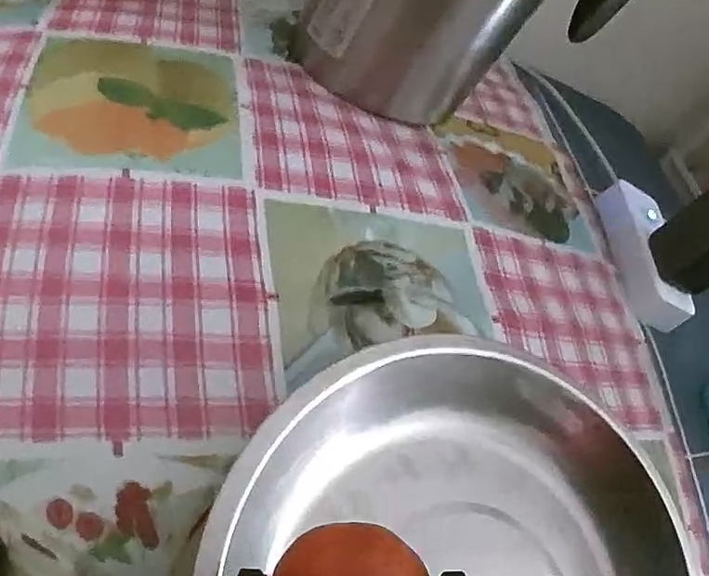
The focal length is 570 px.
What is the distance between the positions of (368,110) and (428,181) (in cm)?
6.5

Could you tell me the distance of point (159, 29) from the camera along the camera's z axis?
0.32 m

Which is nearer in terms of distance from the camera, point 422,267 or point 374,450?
point 374,450

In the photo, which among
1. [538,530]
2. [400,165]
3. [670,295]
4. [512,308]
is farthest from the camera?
[670,295]

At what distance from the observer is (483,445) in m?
0.24

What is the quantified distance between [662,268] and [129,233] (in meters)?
0.33

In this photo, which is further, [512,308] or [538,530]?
[512,308]

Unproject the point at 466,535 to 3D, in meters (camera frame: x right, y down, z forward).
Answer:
(0.046, 0.099, 0.212)

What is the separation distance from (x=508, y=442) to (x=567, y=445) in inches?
1.18

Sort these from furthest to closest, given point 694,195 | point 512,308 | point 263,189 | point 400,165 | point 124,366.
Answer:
point 694,195
point 400,165
point 512,308
point 263,189
point 124,366

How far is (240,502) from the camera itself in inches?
5.92

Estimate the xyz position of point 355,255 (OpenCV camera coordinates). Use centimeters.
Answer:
(0.0, -1.5, 27.1)

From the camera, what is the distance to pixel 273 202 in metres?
0.27

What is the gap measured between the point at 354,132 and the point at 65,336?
0.20 meters

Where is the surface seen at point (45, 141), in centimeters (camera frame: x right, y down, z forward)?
(-14.0, -7.6, 23.4)

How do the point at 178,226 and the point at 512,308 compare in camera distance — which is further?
the point at 512,308

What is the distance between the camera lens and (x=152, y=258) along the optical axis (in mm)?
224

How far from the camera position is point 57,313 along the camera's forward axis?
193 mm

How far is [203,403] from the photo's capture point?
0.20m

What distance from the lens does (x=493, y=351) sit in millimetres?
228

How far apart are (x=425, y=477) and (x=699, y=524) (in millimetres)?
206

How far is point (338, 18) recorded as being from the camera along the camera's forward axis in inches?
12.58

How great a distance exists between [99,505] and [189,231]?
122 millimetres
